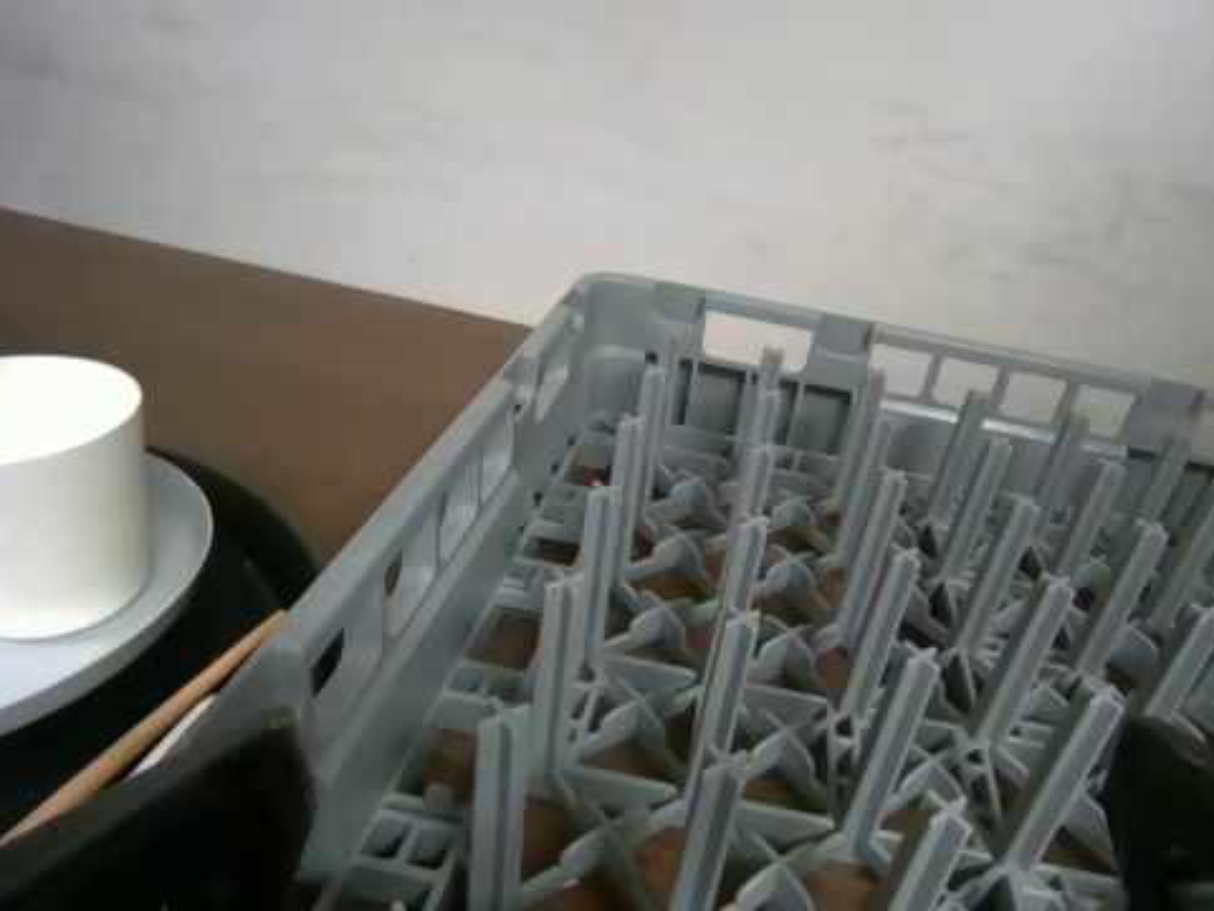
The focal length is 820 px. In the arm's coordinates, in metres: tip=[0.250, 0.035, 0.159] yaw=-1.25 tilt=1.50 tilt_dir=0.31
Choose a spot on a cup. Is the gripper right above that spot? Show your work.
Cup: pixel (24, 494)
Spot straight below the gripper: below the picture
Gap right in the picture ≈ -0.201 m
Gap up in the picture ≈ 0.148 m
Picture right, in the arm's axes = (cos(yaw), sin(yaw)) = (cos(-1.25), sin(-1.25)) = (0.315, -0.949)
Picture up, in the arm's axes = (-sin(yaw), cos(yaw)) = (0.949, 0.315)
Move = gap right × picture right + gap up × picture up = -0.201 × (0.315, -0.949) + 0.148 × (0.949, 0.315) = (0.077, 0.237) m
Target = tip + move = (0.250, 0.035) + (0.077, 0.237) = (0.327, 0.272) m
Distance to move = √(0.077² + 0.237²) = 0.249 m
Lined up (within 0.02 m)? 0.249 ≥ 0.02, so no
